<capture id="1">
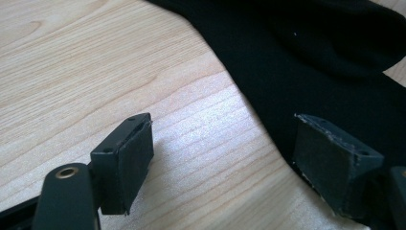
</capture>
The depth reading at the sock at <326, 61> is one hundred nineteen millimetres.
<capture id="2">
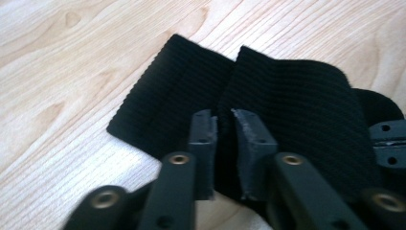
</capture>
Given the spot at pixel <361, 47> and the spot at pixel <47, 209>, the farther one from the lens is the spot at pixel <361, 47>.
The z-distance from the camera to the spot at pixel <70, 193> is one hundred eight millimetres.
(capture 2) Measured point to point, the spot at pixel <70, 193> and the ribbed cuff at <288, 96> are one hundred twenty-two millimetres apart.
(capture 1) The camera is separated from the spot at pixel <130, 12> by one hundred sixty-one millimetres.
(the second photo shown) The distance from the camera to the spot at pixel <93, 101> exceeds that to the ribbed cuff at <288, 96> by twenty-eight millimetres.
